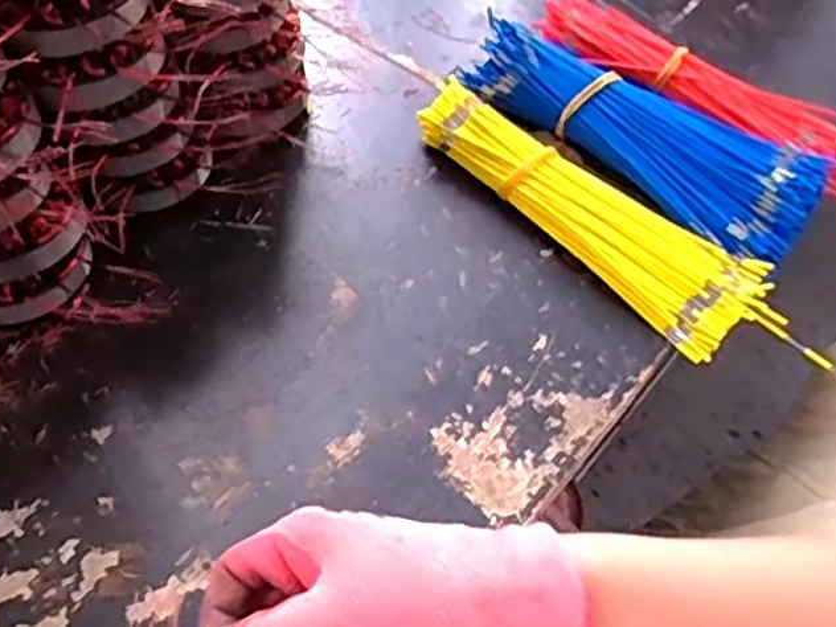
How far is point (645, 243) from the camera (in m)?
0.49
